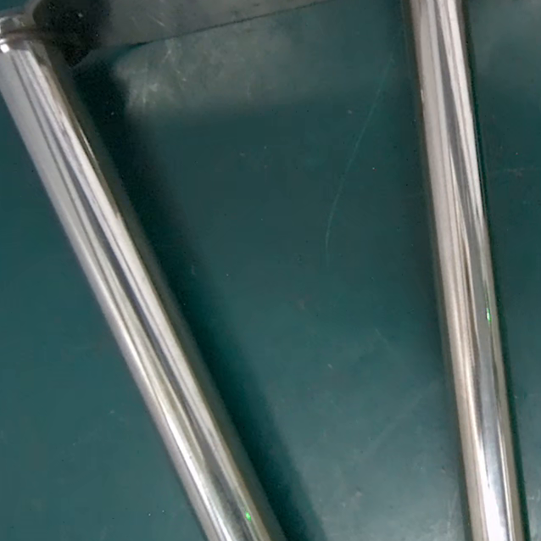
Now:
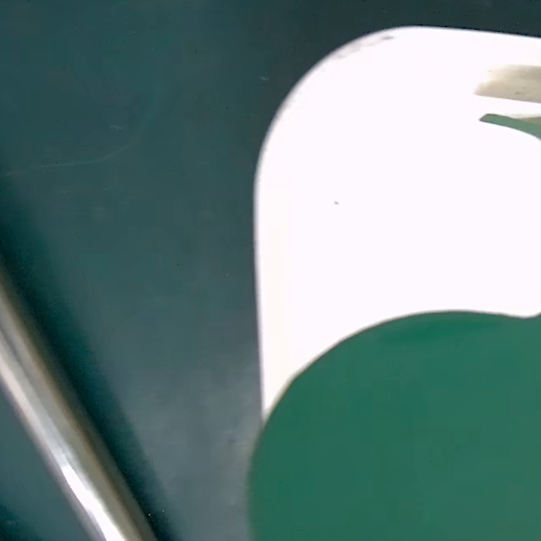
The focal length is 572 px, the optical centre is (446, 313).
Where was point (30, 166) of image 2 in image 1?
[535, 167]
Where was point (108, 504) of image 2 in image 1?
out of view
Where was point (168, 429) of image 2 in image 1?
out of view
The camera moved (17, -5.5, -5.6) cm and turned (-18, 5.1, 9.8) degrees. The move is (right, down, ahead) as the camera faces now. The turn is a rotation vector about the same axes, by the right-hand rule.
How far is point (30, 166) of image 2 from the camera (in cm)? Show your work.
In image 1: (535, 167)
Lens distortion: small, but non-square pixels can throw off triangulation
Estimated depth ≈ 23.3 cm
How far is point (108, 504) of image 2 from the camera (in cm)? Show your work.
In image 1: out of view, so can't triangulate
Estimated depth ≈ 25.7 cm
